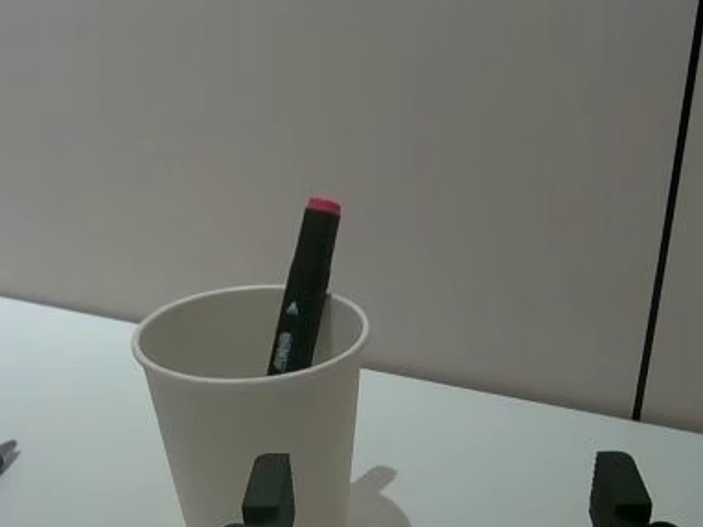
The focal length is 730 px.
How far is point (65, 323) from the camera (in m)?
0.550
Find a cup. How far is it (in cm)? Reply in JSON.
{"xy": [203, 347], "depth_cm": 30.4}
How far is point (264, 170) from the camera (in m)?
0.466
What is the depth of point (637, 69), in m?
0.365
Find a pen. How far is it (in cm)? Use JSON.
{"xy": [306, 292], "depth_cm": 29.4}
